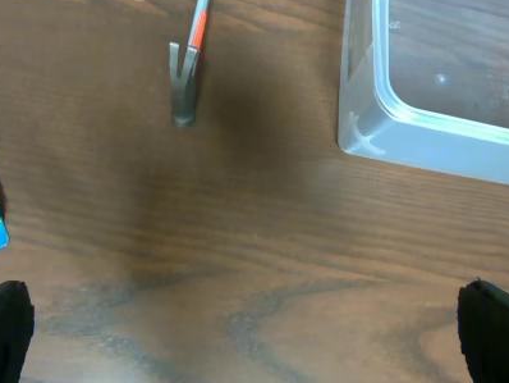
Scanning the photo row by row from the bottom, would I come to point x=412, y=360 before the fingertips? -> yes
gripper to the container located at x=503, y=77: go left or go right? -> right
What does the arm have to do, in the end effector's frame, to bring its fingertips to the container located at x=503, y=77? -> right 8.1in, down 1.0in, forward 10.7in
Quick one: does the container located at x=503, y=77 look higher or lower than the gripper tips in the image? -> higher
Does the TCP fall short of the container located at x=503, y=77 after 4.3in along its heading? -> yes
